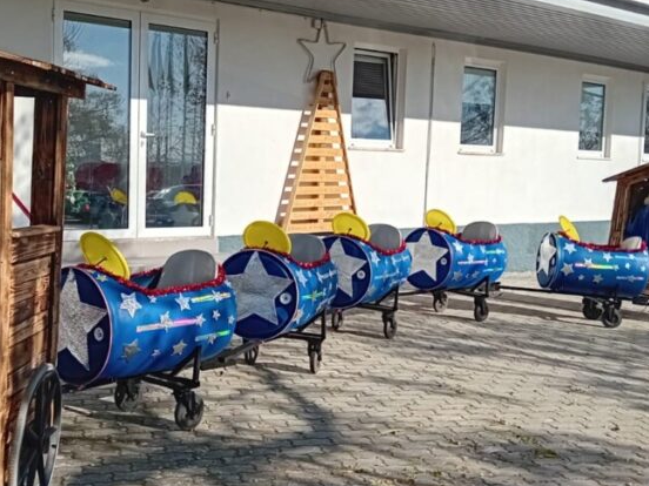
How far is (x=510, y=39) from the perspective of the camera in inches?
516

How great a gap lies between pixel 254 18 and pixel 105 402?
598 centimetres

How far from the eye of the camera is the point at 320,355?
709cm

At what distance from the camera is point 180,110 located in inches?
385

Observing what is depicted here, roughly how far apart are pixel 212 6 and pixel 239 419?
579cm

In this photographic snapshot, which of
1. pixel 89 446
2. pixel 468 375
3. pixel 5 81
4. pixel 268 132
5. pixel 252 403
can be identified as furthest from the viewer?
pixel 268 132

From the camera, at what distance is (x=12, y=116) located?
11.1 ft

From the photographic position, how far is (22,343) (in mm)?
3642

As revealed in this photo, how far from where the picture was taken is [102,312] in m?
4.57

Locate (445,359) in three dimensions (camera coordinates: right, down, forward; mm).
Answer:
(1038, 1023, 7778)

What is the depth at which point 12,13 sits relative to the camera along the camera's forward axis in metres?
8.09

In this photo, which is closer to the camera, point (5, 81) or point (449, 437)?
point (5, 81)

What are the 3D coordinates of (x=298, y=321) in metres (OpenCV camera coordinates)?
(-0.20, 0.58, 6.40)

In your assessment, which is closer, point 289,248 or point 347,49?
point 289,248

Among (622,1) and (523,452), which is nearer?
(523,452)

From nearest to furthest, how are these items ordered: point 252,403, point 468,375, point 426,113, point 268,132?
point 252,403 < point 468,375 < point 268,132 < point 426,113

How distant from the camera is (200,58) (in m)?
9.93

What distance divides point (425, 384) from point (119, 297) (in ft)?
9.82

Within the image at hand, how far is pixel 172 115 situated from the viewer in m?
9.69

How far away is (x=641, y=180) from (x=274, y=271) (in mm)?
6415

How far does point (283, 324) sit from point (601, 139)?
1135 centimetres

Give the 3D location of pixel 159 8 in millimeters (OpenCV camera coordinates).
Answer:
(-1809, -2572, 9323)

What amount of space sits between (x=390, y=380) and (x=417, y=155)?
6212mm
